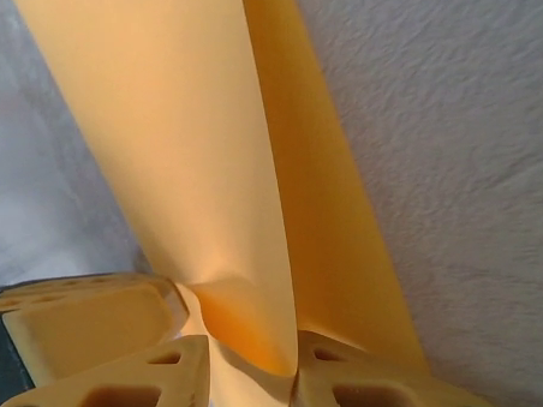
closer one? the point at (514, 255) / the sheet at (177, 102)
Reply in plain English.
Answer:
The point at (514, 255) is closer to the camera.
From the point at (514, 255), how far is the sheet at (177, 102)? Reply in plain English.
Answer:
Looks like 0.072 m.
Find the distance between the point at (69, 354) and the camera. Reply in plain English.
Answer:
That's 0.117 m.
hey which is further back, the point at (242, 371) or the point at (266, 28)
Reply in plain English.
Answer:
The point at (242, 371) is further.
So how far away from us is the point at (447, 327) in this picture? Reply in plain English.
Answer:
Depth: 0.077 m.
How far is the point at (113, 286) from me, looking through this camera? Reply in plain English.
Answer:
0.137 m.
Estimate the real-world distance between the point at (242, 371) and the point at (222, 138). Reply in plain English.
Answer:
approx 0.061 m
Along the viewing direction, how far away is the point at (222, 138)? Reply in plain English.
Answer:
It's about 0.096 m away.
